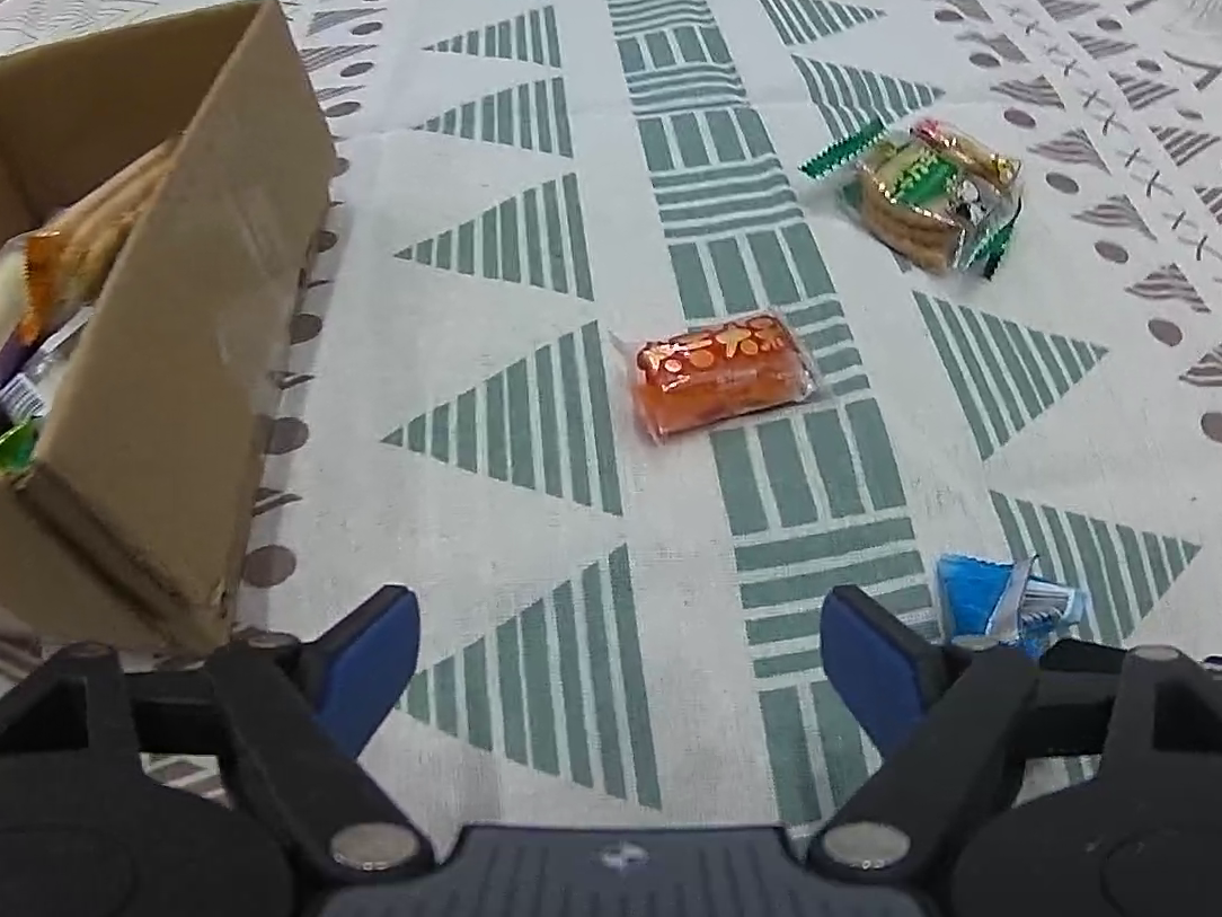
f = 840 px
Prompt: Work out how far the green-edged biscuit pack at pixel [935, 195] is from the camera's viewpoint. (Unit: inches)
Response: 11.5 inches

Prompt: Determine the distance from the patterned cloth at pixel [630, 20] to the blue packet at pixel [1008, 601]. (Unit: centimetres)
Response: 34.0 centimetres

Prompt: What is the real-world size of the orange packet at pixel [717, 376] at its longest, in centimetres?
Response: 5.4 centimetres

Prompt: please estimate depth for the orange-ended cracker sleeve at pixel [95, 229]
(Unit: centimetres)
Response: 23.2 centimetres

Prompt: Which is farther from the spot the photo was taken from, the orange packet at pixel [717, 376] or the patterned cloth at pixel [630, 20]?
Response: the patterned cloth

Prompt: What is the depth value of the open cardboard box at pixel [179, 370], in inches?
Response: 7.2 inches

